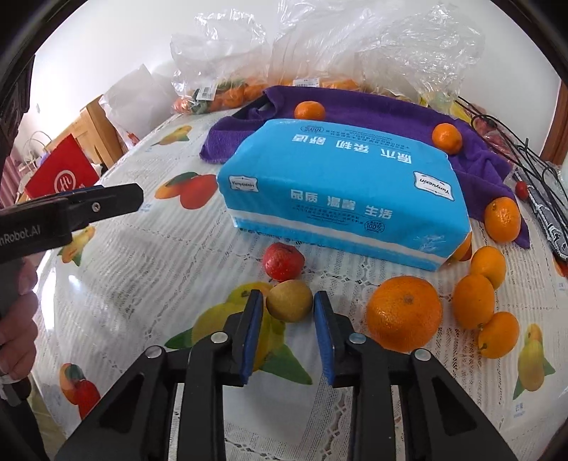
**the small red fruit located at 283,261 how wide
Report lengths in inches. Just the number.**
1.0

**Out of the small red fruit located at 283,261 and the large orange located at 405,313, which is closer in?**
large orange

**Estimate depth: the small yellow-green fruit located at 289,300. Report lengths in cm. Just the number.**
11.0

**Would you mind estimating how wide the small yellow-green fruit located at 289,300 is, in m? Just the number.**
0.025

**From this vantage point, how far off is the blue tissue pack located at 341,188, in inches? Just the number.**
4.2

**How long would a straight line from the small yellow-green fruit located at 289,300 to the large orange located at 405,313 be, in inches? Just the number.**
2.3

